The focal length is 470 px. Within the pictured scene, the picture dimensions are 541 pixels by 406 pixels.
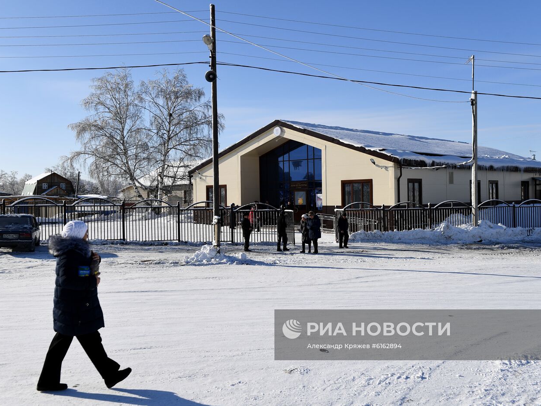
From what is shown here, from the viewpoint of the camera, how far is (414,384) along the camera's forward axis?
15.9 ft

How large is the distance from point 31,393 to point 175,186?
42014 millimetres

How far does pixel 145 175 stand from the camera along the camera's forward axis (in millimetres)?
44098

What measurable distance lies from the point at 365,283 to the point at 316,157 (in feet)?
66.6

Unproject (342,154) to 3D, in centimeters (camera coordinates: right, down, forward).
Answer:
(418, -283, 2747)

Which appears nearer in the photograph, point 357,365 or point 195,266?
point 357,365

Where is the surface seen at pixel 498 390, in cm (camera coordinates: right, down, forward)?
(226, 186, 467)

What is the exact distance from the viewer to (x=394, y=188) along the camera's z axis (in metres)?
25.1

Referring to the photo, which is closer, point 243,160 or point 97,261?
point 97,261

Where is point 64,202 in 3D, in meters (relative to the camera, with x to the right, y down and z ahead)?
(-9.55, -0.04, 22.05)

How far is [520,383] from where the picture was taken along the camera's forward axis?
484cm

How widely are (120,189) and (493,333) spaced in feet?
235

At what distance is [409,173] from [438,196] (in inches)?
124

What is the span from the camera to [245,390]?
4.70 m

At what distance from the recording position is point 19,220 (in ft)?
59.7

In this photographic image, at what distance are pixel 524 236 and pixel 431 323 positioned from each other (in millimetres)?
17006

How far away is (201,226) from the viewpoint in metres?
22.3

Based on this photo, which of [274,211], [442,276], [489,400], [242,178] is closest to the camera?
[489,400]

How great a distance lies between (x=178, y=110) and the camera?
43415 millimetres

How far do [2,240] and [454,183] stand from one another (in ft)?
77.9

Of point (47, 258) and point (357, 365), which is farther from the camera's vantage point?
point (47, 258)

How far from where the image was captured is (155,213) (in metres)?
24.1

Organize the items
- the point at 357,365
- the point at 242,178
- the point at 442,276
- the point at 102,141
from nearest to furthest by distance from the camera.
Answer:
the point at 357,365 < the point at 442,276 < the point at 242,178 < the point at 102,141
